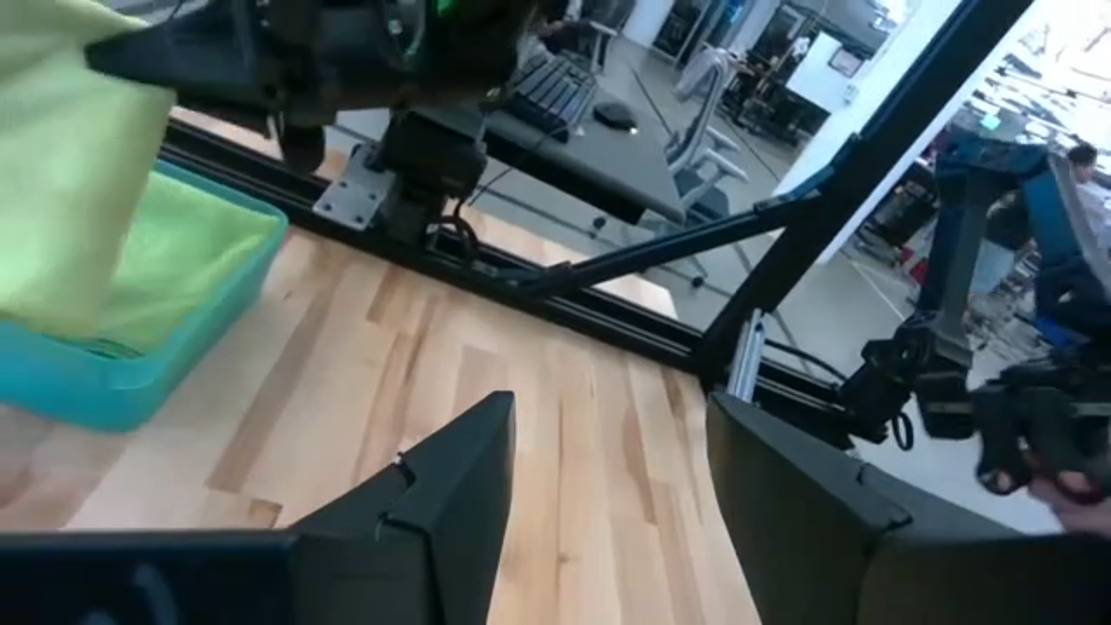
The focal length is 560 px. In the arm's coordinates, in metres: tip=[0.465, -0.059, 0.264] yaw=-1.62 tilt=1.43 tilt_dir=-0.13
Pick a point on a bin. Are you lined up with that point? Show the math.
Bin: at (105, 391)
Where the gripper would land if lowered straight down: below the picture
Error right in the picture ≈ -0.172 m
Error up in the picture ≈ 0.145 m
Picture right, in the arm's axes = (cos(yaw), sin(yaw)) = (cos(-1.62), sin(-1.62)) = (-0.049, -0.999)
Picture up, in the arm's axes = (-sin(yaw), cos(yaw)) = (0.999, -0.049)
Move = error right × picture right + error up × picture up = -0.172 × (-0.049, -0.999) + 0.145 × (0.999, -0.049) = (0.153, 0.165) m
New position = tip + move = (0.465, -0.059) + (0.153, 0.165) = (0.618, 0.106) m
Distance to move = √(0.153² + 0.165²) = 0.225 m
Lined up (within 0.02 m)? 0.225 ≥ 0.02, so no
